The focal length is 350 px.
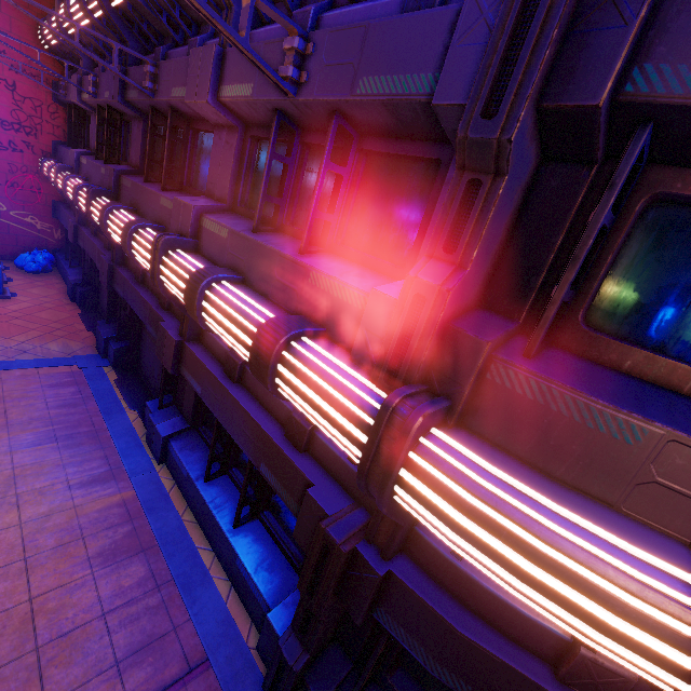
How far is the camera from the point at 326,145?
391cm

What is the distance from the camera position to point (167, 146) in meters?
7.07

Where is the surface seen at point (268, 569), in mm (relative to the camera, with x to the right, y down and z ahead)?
(-1197, 3475, 5359)

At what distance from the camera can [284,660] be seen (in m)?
4.17

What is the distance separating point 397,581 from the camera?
334 cm

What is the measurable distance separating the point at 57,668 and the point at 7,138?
18693 mm

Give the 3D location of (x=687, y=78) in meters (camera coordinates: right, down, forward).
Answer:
(1.84, -1.44, 1.86)

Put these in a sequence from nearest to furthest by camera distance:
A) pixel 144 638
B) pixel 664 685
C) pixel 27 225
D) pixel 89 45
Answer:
pixel 664 685
pixel 144 638
pixel 89 45
pixel 27 225

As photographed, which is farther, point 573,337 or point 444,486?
point 573,337

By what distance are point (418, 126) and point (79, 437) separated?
8.81 m

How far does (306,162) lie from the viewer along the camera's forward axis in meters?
4.98

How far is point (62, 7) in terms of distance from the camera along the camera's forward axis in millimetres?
10156

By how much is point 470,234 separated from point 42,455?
8.76 m

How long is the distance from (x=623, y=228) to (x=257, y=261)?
3.92 m

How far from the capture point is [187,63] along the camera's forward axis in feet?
19.4

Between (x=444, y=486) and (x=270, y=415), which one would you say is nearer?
(x=444, y=486)

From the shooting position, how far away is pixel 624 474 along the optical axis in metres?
2.27

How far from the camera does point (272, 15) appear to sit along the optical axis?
11.8 ft

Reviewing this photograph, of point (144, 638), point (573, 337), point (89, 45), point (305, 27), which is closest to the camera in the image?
point (573, 337)

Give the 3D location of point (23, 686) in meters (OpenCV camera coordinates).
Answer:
(-3.75, 3.97, 4.02)

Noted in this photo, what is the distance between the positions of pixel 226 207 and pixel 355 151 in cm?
297

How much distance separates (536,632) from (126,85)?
12.1 meters
